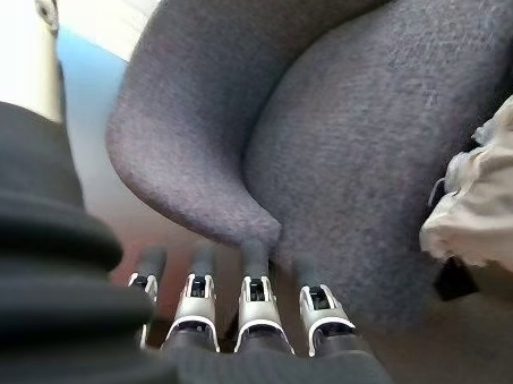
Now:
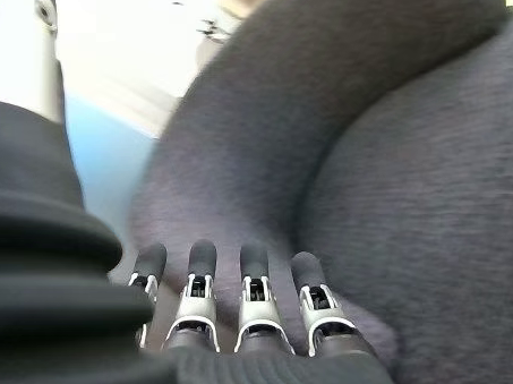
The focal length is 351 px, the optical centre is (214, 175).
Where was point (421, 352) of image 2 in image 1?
[286, 236]
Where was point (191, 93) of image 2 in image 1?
[156, 18]
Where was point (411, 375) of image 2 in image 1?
[278, 249]
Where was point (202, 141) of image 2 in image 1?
[167, 66]
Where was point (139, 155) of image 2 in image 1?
[114, 76]
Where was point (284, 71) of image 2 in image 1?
[240, 3]
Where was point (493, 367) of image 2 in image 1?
[314, 245]
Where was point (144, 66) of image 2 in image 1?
out of view
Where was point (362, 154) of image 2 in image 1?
[296, 88]
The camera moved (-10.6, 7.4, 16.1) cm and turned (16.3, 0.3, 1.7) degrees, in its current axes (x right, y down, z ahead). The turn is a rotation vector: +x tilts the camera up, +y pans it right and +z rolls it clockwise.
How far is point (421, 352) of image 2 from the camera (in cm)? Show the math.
Match in image 1: (286, 236)
Lens distortion: too large to triangulate
Depth ≈ 41.2 cm
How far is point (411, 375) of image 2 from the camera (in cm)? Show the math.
Match in image 1: (278, 249)
Lens distortion: too large to triangulate
Depth ≈ 41.3 cm
